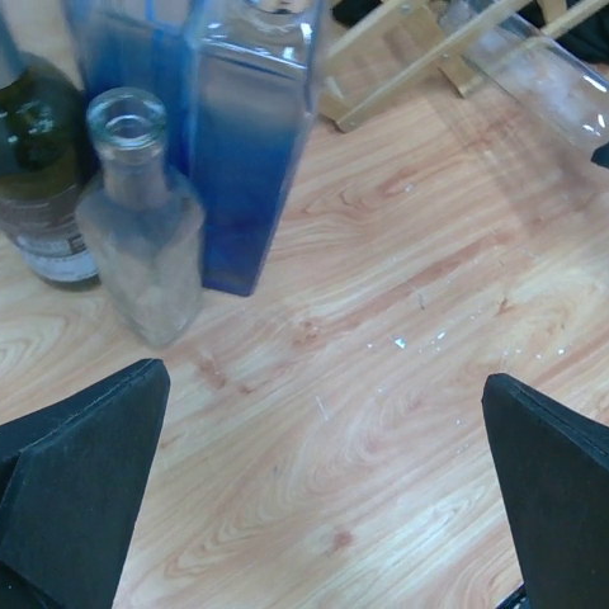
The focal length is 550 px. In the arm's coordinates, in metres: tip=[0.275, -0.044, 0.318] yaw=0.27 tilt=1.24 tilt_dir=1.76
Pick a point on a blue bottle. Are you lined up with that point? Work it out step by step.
Blue bottle: at (123, 31)
Where the gripper would land if lowered vertically: (245, 464)
Offset right in the picture ≈ -0.082 m
Offset up in the picture ≈ 0.164 m
Picture right, in the arm's axes = (cos(yaw), sin(yaw)) = (cos(0.27), sin(0.27)) = (0.964, 0.267)
Picture up, in the arm's axes = (-sin(yaw), cos(yaw)) = (-0.267, 0.964)
Move = offset right × picture right + offset up × picture up = -0.082 × (0.964, 0.267) + 0.164 × (-0.267, 0.964) = (-0.123, 0.136) m
Goal = tip + move = (0.275, -0.044) + (-0.123, 0.136) = (0.152, 0.092) m
Length of the move = √((-0.123)² + 0.136²) = 0.183 m
Lined up (within 0.02 m)? 0.183 ≥ 0.02, so no
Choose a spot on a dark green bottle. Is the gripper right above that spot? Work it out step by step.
Dark green bottle: at (8, 98)
Where the gripper would land if lowered vertically: (245, 464)
Offset right in the picture ≈ -0.135 m
Offset up in the picture ≈ 0.143 m
Picture right, in the arm's axes = (cos(yaw), sin(yaw)) = (cos(0.27), sin(0.27)) = (0.964, 0.267)
Picture up, in the arm's axes = (-sin(yaw), cos(yaw)) = (-0.267, 0.964)
Move = offset right × picture right + offset up × picture up = -0.135 × (0.964, 0.267) + 0.143 × (-0.267, 0.964) = (-0.168, 0.102) m
Goal = tip + move = (0.275, -0.044) + (-0.168, 0.102) = (0.107, 0.058) m
Length of the move = √((-0.168)² + 0.102²) = 0.197 m
Lined up (within 0.02 m)? 0.197 ≥ 0.02, so no
